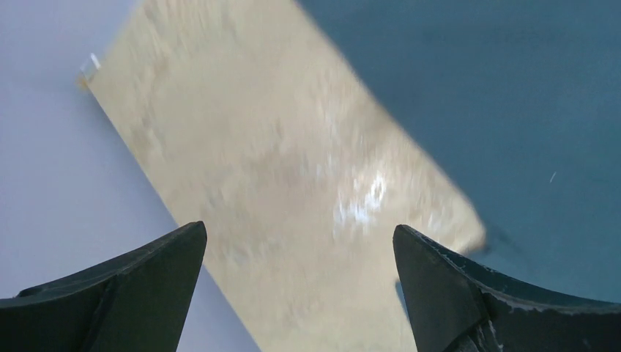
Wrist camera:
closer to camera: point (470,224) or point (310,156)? Point (470,224)
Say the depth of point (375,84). 281 mm
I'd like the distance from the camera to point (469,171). 266 mm
